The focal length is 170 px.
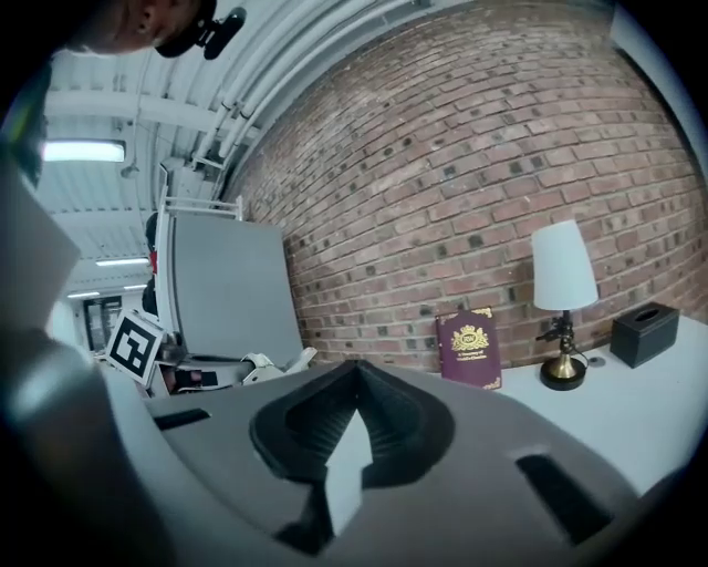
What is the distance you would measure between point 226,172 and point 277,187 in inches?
41.52

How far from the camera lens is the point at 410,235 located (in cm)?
52.5

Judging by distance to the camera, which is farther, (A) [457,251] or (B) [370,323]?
(B) [370,323]

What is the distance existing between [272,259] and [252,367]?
646 mm

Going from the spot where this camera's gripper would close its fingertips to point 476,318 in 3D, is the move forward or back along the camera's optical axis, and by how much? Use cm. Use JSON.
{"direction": "forward", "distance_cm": 28.2}

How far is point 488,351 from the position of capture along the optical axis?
0.343m

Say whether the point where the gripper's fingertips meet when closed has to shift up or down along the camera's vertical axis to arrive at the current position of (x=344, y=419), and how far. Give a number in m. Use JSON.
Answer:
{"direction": "down", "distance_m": 0.034}

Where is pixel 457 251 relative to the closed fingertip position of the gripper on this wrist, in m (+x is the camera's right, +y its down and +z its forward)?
(0.312, -0.129, 0.344)

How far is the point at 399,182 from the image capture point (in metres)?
0.527

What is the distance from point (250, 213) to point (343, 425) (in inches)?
60.11

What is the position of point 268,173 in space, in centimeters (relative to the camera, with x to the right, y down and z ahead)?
(-63.1, -75.6, 101.9)

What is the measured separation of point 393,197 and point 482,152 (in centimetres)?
33.3

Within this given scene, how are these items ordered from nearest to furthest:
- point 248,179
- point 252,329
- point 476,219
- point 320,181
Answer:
point 476,219 < point 252,329 < point 320,181 < point 248,179

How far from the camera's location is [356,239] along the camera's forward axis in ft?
2.110

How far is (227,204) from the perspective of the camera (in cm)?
104.9

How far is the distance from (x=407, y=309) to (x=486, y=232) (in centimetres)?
34.5

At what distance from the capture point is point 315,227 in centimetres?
76.6

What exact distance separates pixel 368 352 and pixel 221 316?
0.586 metres

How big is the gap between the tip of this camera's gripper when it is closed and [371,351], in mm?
595

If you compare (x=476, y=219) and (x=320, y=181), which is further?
(x=320, y=181)

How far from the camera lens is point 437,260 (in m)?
0.488

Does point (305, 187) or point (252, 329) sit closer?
point (252, 329)

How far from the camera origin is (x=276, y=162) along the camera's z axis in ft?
3.153

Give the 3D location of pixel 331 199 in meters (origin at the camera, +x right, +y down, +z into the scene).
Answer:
(-0.106, -0.346, 0.702)

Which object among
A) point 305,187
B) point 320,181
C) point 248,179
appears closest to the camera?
point 320,181

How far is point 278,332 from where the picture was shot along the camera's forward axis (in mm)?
687

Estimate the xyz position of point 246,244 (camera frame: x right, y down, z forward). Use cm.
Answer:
(-47.7, -14.5, 64.8)
